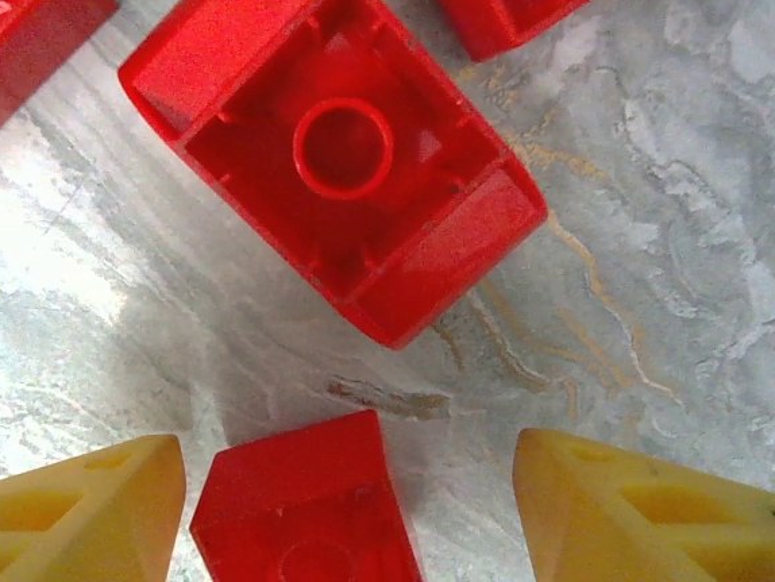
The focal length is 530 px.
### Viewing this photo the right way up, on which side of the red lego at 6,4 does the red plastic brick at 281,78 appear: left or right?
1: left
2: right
2

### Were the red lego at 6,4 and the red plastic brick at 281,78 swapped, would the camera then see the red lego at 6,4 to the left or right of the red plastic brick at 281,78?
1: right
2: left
1

